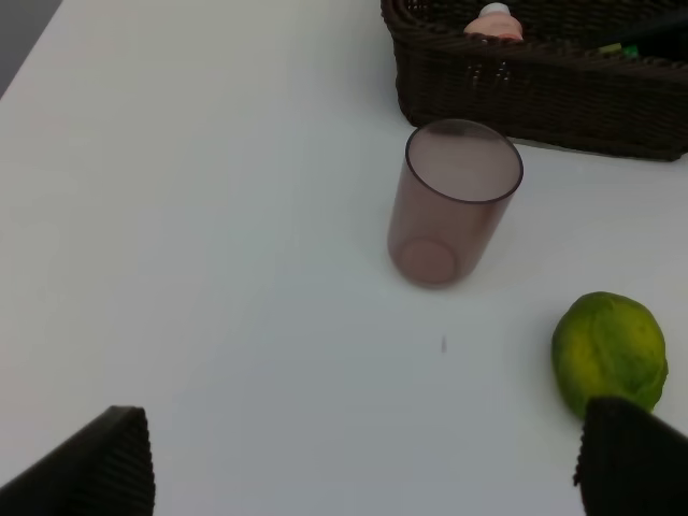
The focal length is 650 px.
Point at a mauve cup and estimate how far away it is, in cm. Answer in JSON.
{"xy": [452, 205], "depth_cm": 35.6}
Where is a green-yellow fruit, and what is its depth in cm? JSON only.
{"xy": [610, 348], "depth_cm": 36.1}
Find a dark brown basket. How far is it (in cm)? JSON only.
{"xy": [538, 87], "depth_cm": 47.4}
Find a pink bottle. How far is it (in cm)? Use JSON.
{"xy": [495, 22], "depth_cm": 53.4}
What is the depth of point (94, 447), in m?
0.100
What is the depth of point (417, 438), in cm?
37.3
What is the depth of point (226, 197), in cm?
46.4
